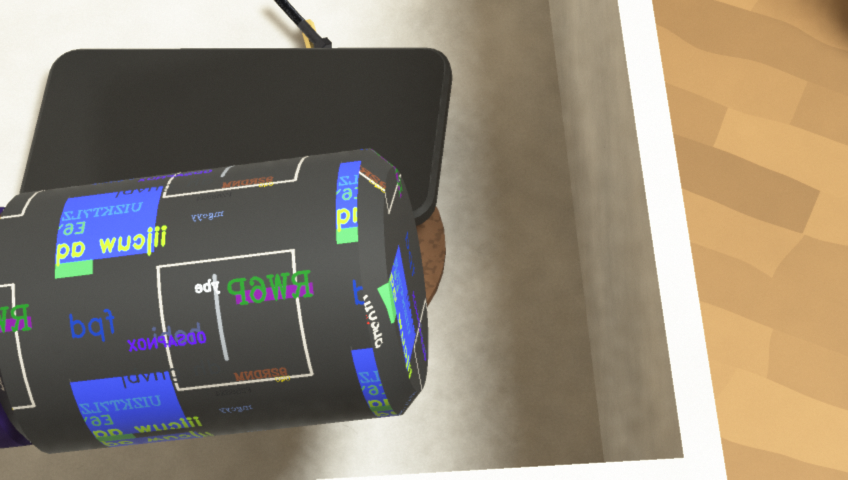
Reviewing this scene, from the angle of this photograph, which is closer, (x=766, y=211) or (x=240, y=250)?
(x=240, y=250)

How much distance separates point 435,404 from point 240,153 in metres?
0.114

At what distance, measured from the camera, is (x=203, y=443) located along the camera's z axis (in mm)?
681

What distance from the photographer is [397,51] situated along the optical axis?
0.735m

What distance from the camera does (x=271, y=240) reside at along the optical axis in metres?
0.553

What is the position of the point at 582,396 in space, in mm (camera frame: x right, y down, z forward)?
(53, 52, 689)

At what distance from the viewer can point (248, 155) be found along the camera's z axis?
0.722 m

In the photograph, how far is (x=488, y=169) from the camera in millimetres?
742

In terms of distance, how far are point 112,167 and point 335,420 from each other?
190 mm

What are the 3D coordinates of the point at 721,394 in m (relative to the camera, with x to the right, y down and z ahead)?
(0.100, 0.052, 0.693)

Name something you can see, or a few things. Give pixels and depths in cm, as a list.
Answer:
- phone (239, 112): 73.2 cm

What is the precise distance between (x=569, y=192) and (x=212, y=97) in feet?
0.432

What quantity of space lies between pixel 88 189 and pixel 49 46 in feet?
0.679

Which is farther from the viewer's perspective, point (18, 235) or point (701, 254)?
point (701, 254)

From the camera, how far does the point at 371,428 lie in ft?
2.242

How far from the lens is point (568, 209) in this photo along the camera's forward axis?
0.732 meters

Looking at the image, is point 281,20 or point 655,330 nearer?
point 655,330

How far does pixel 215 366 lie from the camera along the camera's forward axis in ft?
1.825
